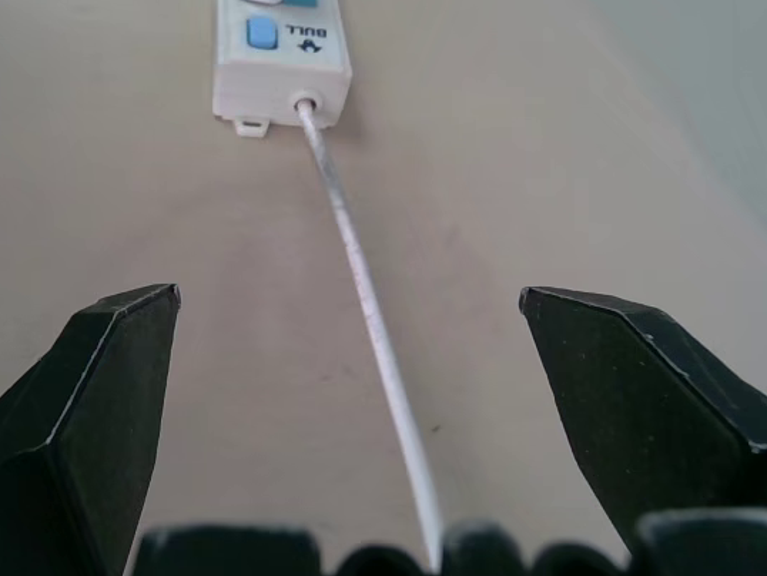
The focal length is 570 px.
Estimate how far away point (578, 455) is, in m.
0.09
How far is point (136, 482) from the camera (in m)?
0.08
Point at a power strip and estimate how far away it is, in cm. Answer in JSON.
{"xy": [281, 53], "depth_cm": 22.9}
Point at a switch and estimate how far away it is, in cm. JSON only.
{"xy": [260, 26], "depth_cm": 23.4}
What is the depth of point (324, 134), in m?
0.26
